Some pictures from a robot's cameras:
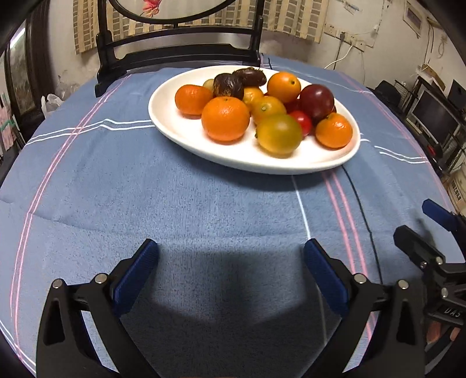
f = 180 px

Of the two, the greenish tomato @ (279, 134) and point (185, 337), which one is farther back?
the greenish tomato @ (279, 134)
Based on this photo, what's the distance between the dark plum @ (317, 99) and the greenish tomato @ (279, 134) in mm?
62 millimeters
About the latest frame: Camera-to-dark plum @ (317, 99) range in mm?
146 millimeters
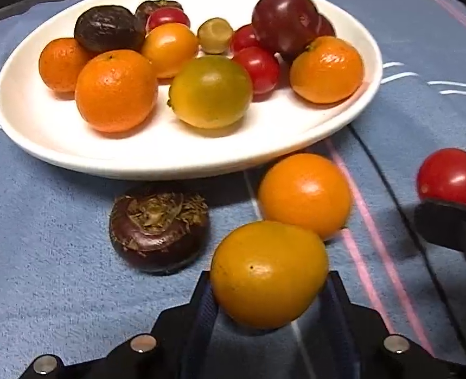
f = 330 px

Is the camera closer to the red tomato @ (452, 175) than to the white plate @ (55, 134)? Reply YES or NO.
YES
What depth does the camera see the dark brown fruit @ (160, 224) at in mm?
124 millimeters
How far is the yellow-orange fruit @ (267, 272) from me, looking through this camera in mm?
99 millimeters
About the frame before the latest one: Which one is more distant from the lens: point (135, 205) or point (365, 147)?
point (365, 147)
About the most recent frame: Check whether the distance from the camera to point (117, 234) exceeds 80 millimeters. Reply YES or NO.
YES
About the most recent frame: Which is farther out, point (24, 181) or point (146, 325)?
point (24, 181)
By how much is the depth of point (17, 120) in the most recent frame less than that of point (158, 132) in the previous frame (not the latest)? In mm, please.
29 millimeters
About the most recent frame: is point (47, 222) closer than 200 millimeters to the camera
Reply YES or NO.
YES
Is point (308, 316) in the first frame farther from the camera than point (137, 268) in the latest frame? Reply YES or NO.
NO
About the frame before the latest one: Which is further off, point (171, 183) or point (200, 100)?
point (200, 100)
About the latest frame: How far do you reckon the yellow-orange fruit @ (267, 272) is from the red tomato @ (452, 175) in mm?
73 millimeters
